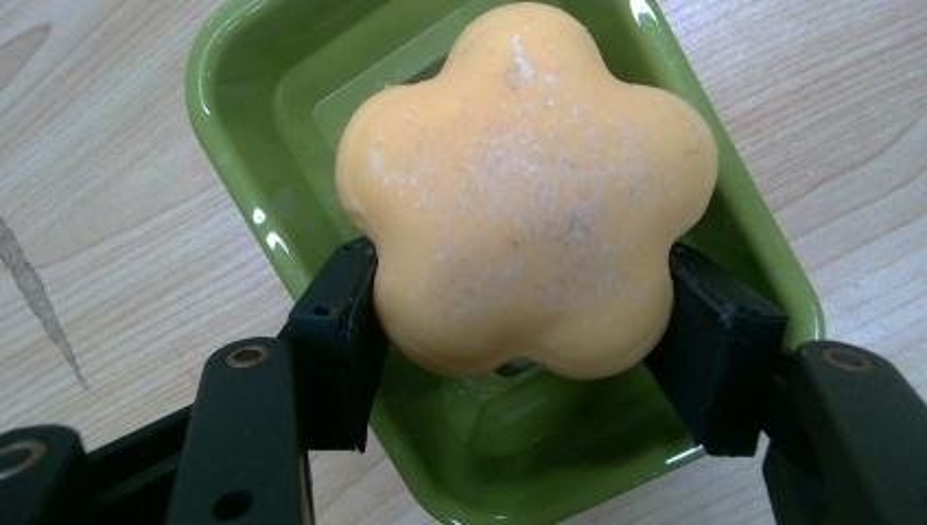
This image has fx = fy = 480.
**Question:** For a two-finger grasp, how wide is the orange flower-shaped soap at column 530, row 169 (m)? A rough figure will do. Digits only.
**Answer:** 0.06

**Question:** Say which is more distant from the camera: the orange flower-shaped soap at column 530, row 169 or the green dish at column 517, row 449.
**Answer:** green dish

